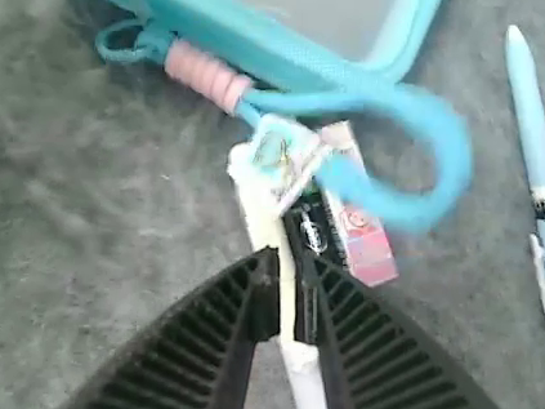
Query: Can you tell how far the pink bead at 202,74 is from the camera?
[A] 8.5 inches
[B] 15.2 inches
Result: A
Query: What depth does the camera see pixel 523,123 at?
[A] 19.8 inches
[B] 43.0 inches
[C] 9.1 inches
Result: C
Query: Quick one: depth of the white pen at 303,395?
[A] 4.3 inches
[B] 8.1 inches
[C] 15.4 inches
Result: B
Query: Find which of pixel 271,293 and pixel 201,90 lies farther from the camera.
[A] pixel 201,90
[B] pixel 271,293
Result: A
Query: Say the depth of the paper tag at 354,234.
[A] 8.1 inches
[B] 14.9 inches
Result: A
